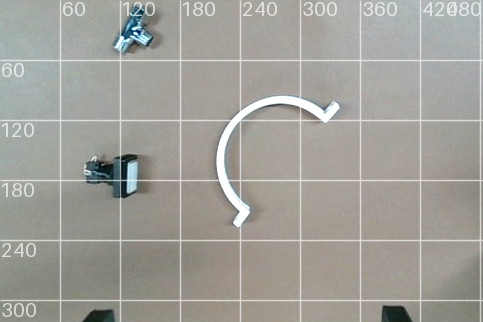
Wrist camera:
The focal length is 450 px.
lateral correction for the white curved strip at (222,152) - Left
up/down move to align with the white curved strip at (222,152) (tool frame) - 2.0cm up
